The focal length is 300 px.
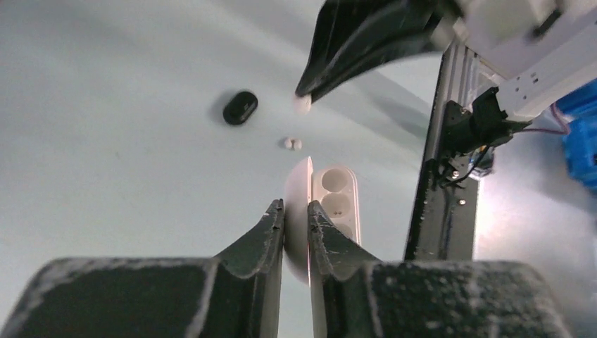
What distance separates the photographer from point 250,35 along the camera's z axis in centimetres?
54.6

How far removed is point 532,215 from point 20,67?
0.928m

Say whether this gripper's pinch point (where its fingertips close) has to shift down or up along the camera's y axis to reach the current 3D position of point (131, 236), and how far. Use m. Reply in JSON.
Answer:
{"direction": "down", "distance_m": 0.064}

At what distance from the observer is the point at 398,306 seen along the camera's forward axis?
0.032 meters

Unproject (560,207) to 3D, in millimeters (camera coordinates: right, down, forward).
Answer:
(590, 86, 682)

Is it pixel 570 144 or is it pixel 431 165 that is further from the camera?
pixel 570 144

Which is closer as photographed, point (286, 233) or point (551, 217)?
point (286, 233)

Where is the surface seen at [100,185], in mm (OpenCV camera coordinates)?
(-255, 20, 382)

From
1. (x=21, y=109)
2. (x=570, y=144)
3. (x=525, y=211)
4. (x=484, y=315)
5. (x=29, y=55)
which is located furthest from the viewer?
(x=570, y=144)

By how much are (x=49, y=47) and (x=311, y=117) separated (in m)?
0.394

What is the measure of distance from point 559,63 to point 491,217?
0.304 meters

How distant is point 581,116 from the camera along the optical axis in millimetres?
753

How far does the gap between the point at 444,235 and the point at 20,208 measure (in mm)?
614

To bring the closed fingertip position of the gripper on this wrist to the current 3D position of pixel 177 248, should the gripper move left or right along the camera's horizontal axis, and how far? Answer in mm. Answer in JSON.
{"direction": "left", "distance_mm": 156}

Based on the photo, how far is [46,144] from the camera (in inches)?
14.85

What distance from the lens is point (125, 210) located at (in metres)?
0.383

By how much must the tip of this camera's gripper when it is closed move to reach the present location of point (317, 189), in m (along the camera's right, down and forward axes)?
(0.011, -0.009, 0.009)

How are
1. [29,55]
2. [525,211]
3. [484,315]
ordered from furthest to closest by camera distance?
[525,211] → [29,55] → [484,315]

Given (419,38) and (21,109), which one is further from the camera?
(21,109)

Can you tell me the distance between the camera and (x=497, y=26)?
149 millimetres

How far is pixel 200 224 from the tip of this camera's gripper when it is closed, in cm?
29.6

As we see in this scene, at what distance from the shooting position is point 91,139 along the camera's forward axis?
39.7 cm

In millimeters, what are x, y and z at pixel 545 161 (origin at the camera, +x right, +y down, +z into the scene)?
(591, -19, 723)

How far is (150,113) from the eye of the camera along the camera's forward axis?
435 mm

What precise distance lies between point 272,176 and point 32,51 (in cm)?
36.9

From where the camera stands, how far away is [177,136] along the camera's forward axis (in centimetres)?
43.8

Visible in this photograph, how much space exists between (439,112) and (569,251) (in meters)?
0.409
